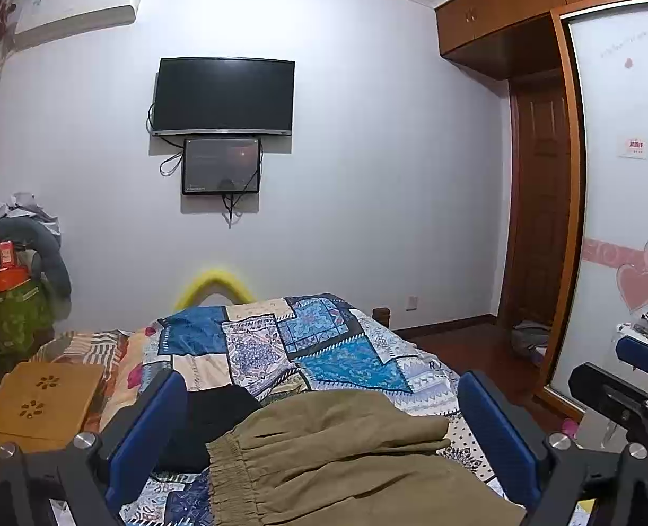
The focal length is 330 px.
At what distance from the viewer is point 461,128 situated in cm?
207.1

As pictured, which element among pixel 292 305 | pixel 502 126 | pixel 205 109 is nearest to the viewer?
pixel 292 305

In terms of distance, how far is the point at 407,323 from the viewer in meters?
2.221

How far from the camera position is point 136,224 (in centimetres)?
150.3

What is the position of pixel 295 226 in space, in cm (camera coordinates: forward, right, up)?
(180.7, -15.8, 20.2)

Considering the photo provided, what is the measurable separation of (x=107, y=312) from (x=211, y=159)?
101.6cm

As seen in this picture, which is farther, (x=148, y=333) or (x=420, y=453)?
(x=148, y=333)

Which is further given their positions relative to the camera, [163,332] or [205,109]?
[205,109]

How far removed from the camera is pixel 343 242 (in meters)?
1.925

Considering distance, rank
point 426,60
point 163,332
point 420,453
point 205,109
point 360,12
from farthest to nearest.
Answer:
point 426,60, point 360,12, point 205,109, point 163,332, point 420,453

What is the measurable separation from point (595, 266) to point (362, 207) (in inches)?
52.66

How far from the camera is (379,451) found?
401mm

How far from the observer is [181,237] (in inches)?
62.97

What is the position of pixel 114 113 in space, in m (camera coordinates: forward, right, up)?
(1.337, -1.109, 0.816)

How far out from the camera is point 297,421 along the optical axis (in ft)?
1.604

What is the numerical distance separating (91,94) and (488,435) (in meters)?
2.023

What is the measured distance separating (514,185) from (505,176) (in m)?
0.130

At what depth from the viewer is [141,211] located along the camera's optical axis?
150.2cm

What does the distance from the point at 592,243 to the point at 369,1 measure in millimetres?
1970

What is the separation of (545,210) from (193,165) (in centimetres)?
227.0

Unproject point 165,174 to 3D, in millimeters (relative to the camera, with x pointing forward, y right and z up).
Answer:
(1513, -824, 470)

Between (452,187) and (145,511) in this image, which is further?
(452,187)

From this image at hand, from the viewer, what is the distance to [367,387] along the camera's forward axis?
2.223 feet
